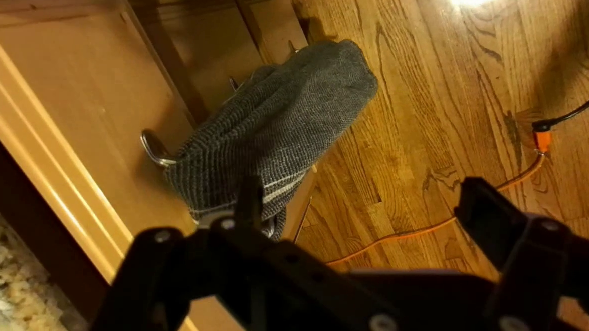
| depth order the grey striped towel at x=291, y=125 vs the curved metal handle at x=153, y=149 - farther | the grey striped towel |
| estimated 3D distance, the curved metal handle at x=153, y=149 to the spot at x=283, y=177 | 11 centimetres |
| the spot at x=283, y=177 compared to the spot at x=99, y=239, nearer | the spot at x=99, y=239 |
